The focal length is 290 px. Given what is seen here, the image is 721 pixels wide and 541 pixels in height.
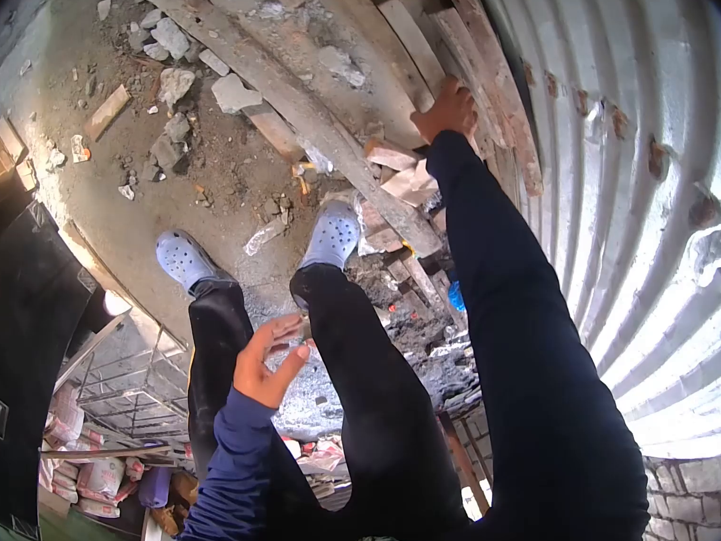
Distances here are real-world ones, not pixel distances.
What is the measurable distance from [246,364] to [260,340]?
0.113 feet

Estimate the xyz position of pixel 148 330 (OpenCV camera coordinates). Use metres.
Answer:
(-0.735, 0.204, 0.797)

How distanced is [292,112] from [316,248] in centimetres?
33.1

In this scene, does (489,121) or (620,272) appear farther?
(489,121)

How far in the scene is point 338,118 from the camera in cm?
53.4

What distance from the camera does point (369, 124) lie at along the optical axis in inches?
21.61

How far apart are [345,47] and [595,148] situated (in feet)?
1.479

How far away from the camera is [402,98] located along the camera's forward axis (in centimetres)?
50.7

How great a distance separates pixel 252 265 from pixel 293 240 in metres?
0.139

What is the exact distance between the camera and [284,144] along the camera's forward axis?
1.805 ft

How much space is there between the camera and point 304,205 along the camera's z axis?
69.2cm

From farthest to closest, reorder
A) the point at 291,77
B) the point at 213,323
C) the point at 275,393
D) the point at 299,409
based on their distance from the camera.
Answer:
1. the point at 299,409
2. the point at 213,323
3. the point at 291,77
4. the point at 275,393

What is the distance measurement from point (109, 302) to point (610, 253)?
1.227 meters

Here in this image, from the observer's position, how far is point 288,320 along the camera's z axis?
36.4 cm

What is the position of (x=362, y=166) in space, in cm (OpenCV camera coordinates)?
(0.5, -22.0, 59.0)

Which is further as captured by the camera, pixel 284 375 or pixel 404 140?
pixel 404 140

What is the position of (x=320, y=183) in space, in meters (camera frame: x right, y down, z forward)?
(-0.093, -0.206, 0.665)

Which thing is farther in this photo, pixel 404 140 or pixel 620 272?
pixel 404 140

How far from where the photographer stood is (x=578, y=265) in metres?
0.481

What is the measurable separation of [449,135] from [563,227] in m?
0.307

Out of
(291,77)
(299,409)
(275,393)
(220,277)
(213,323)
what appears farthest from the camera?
(299,409)

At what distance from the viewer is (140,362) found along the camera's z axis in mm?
852

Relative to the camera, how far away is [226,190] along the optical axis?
2.004 feet
